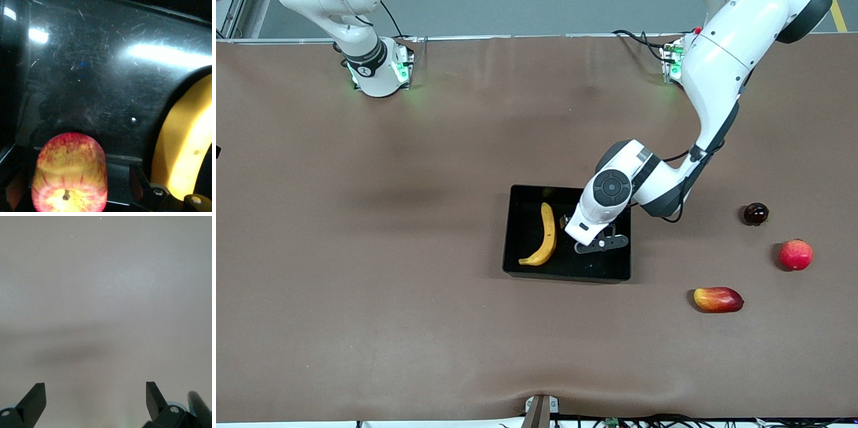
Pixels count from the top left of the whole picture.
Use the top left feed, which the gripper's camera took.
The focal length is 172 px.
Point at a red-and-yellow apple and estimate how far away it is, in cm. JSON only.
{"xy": [69, 172], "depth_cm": 12.5}
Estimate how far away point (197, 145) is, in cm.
14.6
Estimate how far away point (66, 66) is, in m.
0.16
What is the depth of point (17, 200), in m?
0.13
